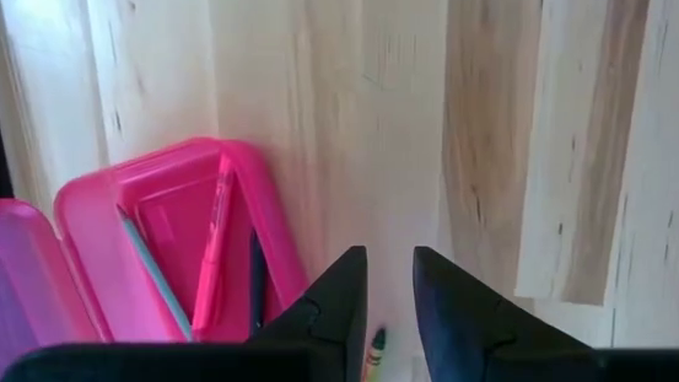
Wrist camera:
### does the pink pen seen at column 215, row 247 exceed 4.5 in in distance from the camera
Yes.

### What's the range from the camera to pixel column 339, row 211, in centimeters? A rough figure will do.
23 cm.

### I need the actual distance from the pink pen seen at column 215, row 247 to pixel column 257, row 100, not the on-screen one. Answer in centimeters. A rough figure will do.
10 cm.

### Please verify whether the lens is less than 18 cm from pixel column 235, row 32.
No.

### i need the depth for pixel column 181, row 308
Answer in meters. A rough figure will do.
0.28 m.

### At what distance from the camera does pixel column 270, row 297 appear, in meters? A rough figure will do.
0.26 m.

